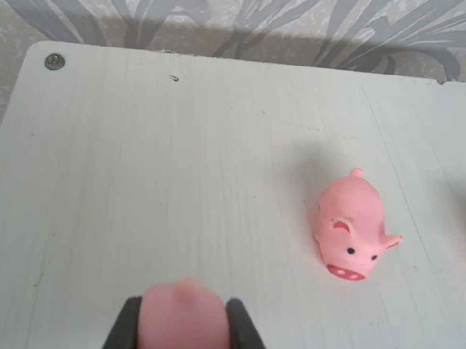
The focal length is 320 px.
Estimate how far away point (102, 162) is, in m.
0.18
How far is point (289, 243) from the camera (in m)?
0.17
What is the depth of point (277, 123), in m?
0.21
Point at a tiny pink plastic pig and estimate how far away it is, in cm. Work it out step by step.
Location: (352, 237)
Edge pixels: (318, 245), (383, 210)
Apparent size = sqrt((383 - 318)**2 + (245 - 210)**2) = 74 px
Actual size ~ 3.5 cm
Distance from the camera = focal length * actual size / apparent size = 320 * 3.5 / 74 = 15.1 cm
